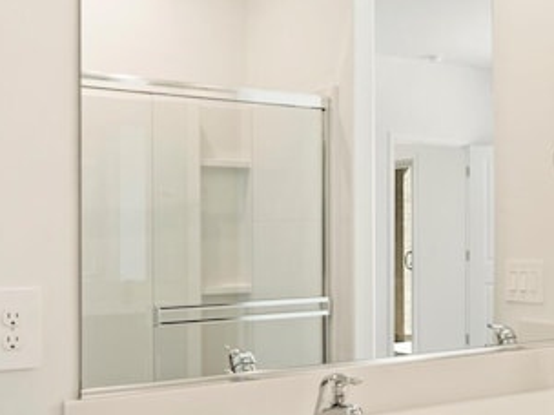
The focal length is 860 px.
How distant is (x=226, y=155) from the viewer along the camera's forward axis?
1637 millimetres

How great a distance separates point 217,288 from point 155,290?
12 cm

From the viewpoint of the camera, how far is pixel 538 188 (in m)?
2.02

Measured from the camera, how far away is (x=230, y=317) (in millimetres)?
1630

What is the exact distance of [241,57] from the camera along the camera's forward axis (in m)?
1.64

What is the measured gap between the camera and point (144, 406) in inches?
59.8

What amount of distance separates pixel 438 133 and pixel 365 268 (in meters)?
0.36

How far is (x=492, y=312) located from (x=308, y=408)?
1.72ft

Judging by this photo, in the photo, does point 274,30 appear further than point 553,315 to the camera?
No

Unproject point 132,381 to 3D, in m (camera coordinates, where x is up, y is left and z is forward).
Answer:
(-0.30, 0.25, 1.53)

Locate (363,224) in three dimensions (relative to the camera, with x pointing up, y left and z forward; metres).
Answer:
(-0.04, -0.18, 1.77)

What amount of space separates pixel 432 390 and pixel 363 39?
0.76 meters

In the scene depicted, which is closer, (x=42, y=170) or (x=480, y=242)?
(x=42, y=170)

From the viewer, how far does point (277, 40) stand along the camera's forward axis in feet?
5.50

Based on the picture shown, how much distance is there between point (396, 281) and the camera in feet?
5.92

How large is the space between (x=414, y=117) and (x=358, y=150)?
0.18 meters

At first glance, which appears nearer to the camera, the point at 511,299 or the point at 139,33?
the point at 139,33

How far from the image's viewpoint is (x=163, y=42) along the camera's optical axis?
1588mm

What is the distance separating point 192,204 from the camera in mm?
1601

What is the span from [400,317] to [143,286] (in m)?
0.56

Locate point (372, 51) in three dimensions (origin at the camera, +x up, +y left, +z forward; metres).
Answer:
(0.33, -0.20, 1.80)
